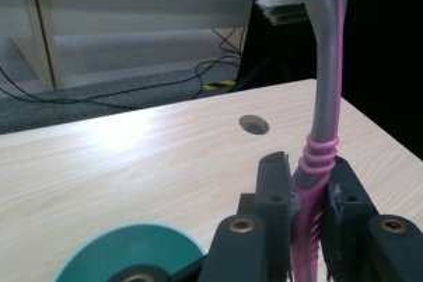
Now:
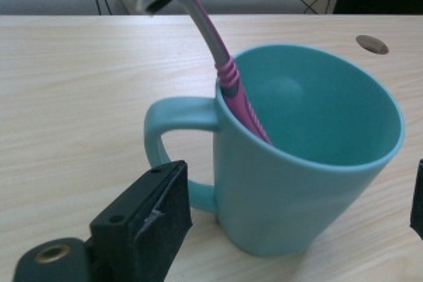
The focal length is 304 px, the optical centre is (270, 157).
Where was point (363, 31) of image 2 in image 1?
[247, 110]
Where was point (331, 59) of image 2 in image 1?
[165, 230]
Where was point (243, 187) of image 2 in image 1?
out of view
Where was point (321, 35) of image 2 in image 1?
[206, 123]
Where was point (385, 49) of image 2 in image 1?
[266, 128]
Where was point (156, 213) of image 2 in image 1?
on the gripper
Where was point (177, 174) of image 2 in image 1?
on the gripper
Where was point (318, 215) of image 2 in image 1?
out of view
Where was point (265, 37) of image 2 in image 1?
[149, 136]
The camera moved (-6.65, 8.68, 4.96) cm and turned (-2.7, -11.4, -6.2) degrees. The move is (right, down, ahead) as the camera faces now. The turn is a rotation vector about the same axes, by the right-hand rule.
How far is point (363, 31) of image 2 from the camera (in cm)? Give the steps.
In image 1: (247, 110)
Lens distortion: small
With the camera's turn undone = (247, 110) rotated by (2.7, 11.4, 6.2) degrees = (314, 96)
Parallax in y = 96 - 31 = 65 px
Pixels from centre = 96 - 157 = -61 px
Depth = (focal length · move down - pixels from centre · move ahead) / parallax = (304 · 8.68 - (-61) · 4.96) / 65 = (2638.72 - (-302.56)) / 65 = 2941.28 / 65 = 45.3 cm
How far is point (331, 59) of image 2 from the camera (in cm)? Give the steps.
In image 1: (165, 230)
Lens distortion: small
With the camera's turn undone = (165, 230) rotated by (2.7, 11.4, 6.2) degrees = (224, 204)
Parallax in y = 204 - 59 = 145 px
Pixels from centre = 204 - 157 = 47 px
Depth = (focal length · move down - pixels from centre · move ahead) / parallax = (304 · 8.68 - 47 · 4.96) / 145 = (2638.72 - 233.12) / 145 = 2405.6 / 145 = 16.6 cm
